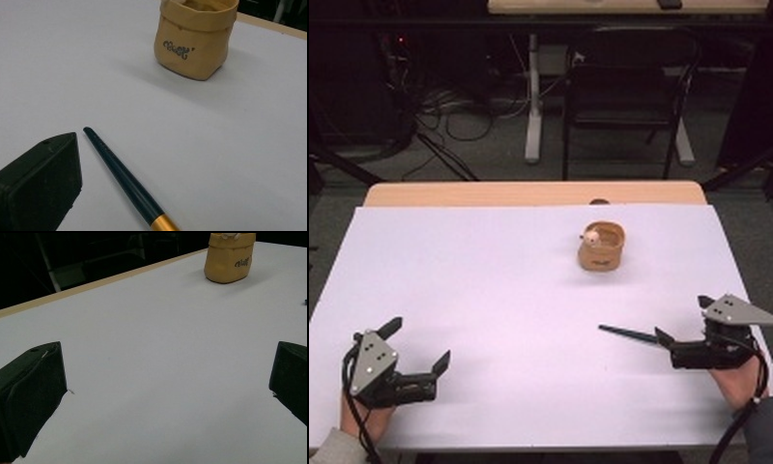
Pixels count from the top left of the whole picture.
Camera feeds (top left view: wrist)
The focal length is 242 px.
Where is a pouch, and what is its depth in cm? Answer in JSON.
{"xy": [193, 35], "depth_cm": 23.3}
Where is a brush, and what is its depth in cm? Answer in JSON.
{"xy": [124, 178], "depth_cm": 17.1}
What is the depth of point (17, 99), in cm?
23.5
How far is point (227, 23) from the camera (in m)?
0.231
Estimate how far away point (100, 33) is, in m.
0.336
